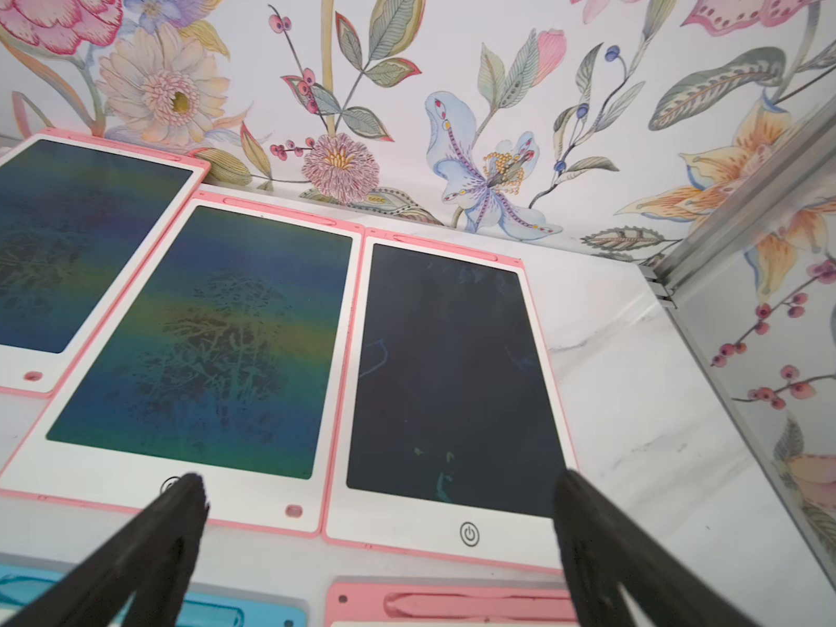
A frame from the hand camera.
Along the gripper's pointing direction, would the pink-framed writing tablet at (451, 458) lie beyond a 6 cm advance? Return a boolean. true
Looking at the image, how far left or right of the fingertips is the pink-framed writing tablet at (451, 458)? 6 cm to the right
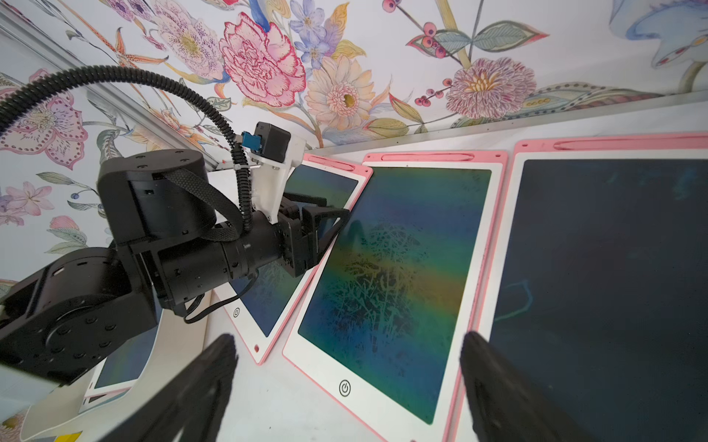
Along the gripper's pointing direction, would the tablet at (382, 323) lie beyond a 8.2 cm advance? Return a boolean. true
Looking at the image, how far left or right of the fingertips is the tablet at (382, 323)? 4 cm to the right
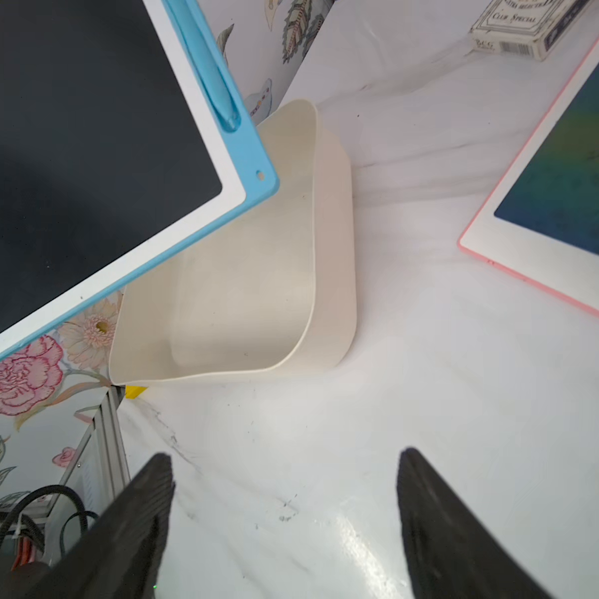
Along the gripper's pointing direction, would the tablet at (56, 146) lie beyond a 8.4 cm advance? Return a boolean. true
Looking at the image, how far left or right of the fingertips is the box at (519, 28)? 18 cm to the right
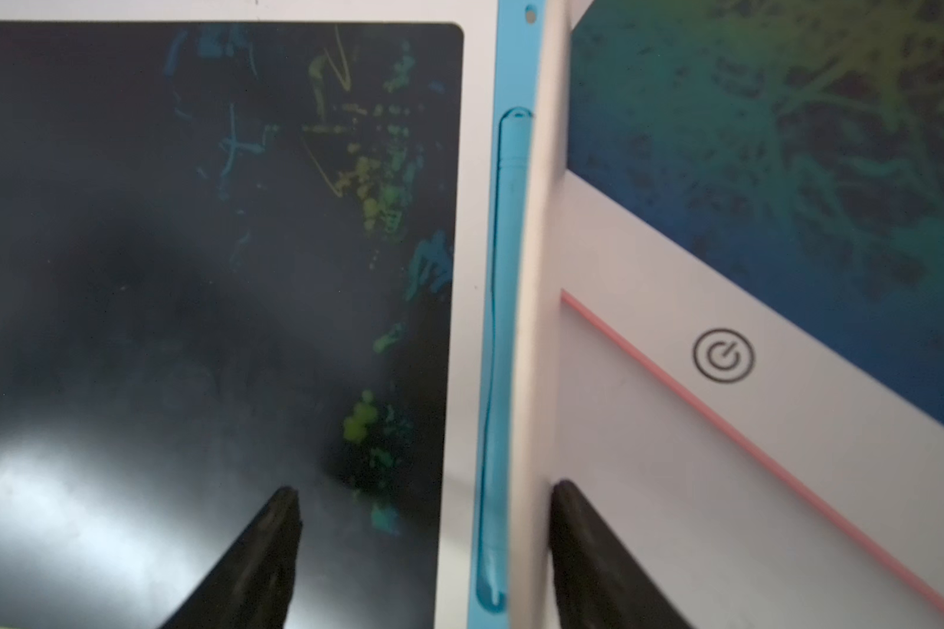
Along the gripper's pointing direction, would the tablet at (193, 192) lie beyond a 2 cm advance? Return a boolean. true
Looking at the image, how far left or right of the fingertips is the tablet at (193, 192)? 6 cm to the left
